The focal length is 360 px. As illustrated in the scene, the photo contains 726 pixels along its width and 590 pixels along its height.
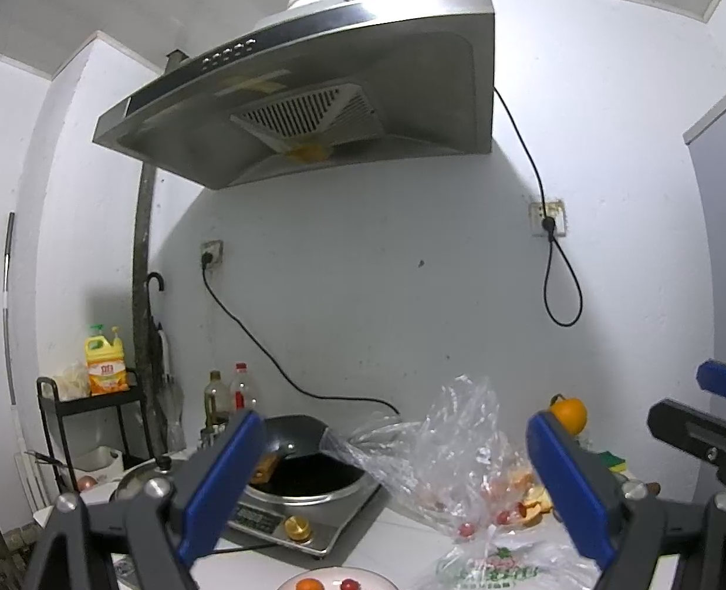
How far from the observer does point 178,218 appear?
1.189 metres

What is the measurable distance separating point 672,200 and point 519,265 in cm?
52.8

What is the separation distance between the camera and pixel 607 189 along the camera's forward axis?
771 millimetres

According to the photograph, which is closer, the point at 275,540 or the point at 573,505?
the point at 573,505

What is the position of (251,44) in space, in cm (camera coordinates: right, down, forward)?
(-19.9, -42.8, 48.6)

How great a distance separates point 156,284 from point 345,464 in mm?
969

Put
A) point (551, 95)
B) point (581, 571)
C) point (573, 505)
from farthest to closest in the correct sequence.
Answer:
1. point (551, 95)
2. point (581, 571)
3. point (573, 505)

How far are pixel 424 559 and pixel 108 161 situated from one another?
1.571 m

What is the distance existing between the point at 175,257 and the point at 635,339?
4.809 feet

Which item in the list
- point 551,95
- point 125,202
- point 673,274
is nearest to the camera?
point 673,274

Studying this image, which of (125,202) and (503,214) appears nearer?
(503,214)

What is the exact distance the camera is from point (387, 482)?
0.634 meters

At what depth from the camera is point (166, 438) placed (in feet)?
3.556

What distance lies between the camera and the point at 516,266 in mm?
837

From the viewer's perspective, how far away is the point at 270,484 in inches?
23.67

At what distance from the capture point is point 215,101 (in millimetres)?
651

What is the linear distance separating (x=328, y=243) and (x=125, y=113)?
25.45 inches

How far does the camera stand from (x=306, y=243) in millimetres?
1013

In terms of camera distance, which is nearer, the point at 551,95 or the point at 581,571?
the point at 581,571

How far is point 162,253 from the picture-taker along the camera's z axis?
1201 millimetres

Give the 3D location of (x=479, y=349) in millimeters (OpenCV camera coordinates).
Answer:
(287, 134, 852)

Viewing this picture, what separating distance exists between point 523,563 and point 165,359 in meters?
1.204

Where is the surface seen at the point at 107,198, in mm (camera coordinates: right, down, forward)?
(-976, -381, 1082)
